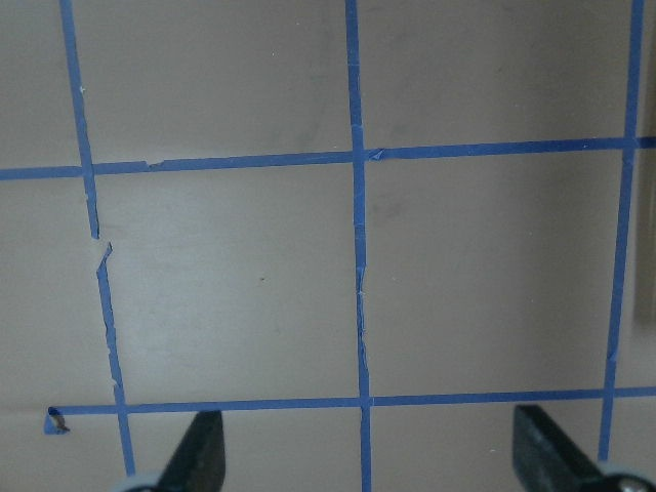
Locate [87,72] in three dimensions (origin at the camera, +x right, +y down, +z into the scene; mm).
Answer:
(-211, -151, 414)

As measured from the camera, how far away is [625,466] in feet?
1.586

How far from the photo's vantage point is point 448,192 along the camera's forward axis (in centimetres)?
42.8

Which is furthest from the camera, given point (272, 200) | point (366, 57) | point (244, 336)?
point (244, 336)

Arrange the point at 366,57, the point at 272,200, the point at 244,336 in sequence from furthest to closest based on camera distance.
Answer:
the point at 244,336
the point at 272,200
the point at 366,57

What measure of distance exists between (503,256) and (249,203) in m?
0.238

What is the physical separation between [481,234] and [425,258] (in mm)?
55

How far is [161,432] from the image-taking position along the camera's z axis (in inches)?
19.15

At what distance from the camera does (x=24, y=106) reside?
421 millimetres

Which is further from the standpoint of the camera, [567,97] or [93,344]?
[93,344]

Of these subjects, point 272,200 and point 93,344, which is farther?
point 93,344

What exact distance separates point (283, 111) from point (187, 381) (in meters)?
0.278

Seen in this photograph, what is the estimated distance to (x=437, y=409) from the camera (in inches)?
18.66

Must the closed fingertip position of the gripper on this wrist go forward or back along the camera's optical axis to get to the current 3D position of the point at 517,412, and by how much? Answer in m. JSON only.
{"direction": "back", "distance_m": 0.018}

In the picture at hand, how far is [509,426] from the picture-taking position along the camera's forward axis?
0.476 meters

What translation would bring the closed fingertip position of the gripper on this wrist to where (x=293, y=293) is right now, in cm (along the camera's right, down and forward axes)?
(-4.6, -1.2, 29.2)

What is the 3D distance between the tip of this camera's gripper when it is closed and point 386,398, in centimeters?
32.9

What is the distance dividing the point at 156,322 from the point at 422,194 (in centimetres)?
28.1

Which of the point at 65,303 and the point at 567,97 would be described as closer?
the point at 567,97

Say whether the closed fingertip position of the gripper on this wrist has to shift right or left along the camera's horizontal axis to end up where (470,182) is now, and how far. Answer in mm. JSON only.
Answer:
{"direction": "right", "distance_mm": 114}

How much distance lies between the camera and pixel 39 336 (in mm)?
467

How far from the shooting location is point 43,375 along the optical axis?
0.476 metres

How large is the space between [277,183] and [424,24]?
0.605ft

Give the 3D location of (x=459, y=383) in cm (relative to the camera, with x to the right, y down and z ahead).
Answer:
(12.7, 13.5, 46.8)

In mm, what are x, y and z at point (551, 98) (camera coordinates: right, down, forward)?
(191, -127, 409)

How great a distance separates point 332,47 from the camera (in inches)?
15.92

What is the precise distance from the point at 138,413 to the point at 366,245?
28.7 centimetres
